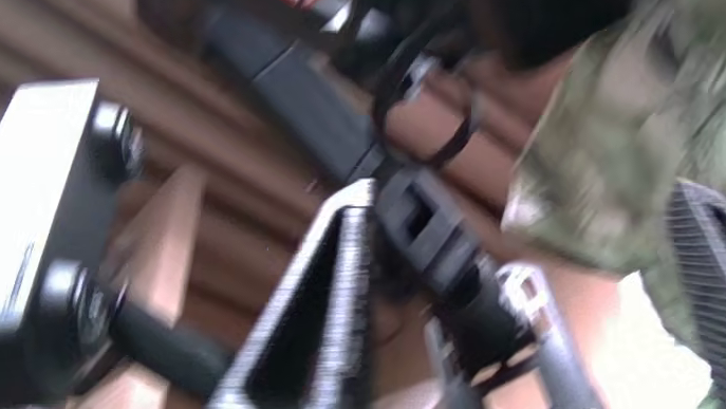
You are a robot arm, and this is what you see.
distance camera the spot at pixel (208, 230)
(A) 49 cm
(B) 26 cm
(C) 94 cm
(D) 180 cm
D
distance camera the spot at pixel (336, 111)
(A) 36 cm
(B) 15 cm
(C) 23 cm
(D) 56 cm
D
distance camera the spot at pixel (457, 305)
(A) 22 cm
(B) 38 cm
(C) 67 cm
C
